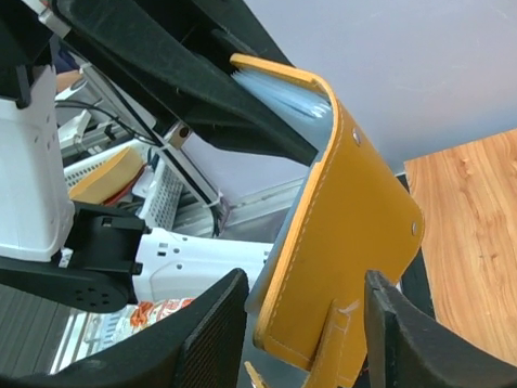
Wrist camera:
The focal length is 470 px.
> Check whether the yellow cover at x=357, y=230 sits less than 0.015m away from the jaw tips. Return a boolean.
False
